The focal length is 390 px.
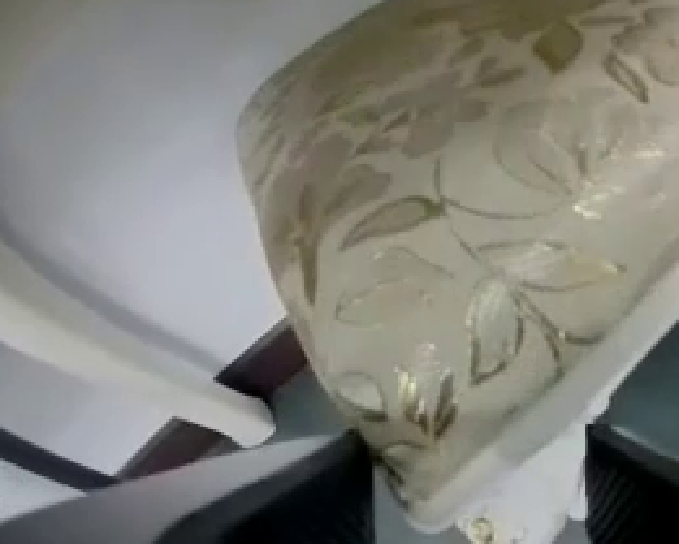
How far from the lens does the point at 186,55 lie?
379 millimetres

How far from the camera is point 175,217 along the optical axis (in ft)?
1.519

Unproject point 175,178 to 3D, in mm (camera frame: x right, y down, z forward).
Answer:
(-185, -100, 443)

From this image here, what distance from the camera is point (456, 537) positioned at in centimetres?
36.8

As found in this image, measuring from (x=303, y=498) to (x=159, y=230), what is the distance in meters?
0.450

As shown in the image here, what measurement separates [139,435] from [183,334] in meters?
0.185

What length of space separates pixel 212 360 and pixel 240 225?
0.217 m

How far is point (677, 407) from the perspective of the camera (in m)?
0.279

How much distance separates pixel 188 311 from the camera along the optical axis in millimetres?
528

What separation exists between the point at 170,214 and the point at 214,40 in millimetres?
194

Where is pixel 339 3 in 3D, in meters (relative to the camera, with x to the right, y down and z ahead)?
(-0.017, -0.283, 0.377)

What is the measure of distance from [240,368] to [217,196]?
277 millimetres

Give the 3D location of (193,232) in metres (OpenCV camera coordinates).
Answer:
(-0.172, -0.044, 0.478)

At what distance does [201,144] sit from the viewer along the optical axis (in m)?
0.430

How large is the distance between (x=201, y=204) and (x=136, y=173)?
0.258 feet

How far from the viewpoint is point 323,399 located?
1.936 feet

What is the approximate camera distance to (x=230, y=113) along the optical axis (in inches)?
16.52

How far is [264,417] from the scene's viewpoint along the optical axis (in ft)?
1.991
